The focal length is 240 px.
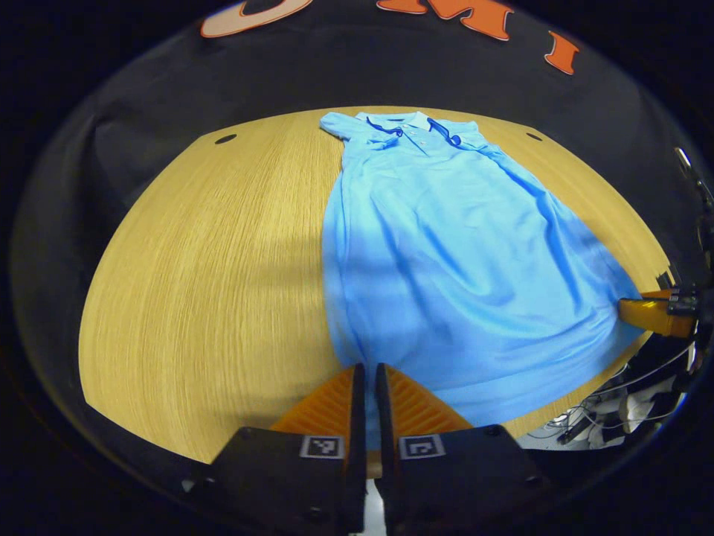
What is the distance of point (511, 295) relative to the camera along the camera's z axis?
160mm

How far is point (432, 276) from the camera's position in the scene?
6.81 inches

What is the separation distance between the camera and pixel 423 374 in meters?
0.134

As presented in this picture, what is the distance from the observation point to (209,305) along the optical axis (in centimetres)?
17.4

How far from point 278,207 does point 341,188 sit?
0.072m

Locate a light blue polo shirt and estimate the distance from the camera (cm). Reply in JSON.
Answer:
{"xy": [460, 252], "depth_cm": 18.8}

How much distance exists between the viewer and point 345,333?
0.155m

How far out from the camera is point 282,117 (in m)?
0.480

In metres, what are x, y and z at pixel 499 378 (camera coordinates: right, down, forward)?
(0.097, 0.086, 0.125)

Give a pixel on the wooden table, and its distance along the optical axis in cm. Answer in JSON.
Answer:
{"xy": [206, 275], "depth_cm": 19.2}

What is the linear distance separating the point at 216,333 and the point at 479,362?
196mm

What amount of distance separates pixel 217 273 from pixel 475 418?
0.804 feet

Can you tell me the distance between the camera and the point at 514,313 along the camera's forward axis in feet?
0.488

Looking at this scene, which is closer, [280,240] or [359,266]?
[359,266]

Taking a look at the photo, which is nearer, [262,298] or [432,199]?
[262,298]

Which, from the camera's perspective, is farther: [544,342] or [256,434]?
[544,342]

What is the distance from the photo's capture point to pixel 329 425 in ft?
0.259

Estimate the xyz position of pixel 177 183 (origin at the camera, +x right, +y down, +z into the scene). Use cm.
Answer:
(-32.9, -17.5, 31.4)

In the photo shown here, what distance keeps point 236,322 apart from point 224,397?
0.068 m
